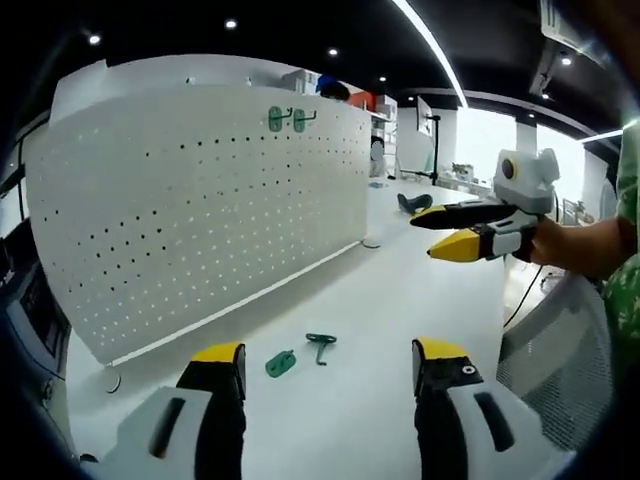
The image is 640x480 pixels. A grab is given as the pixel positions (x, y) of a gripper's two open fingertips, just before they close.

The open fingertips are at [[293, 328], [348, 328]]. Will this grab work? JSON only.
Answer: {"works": false, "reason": "misses"}

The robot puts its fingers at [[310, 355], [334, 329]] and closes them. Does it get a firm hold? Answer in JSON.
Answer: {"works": true}

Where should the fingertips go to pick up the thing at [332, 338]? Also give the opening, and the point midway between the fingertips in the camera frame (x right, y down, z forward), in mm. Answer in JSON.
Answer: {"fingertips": [[315, 354], [326, 329]], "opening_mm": 52, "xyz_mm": [-6, 141, 287]}

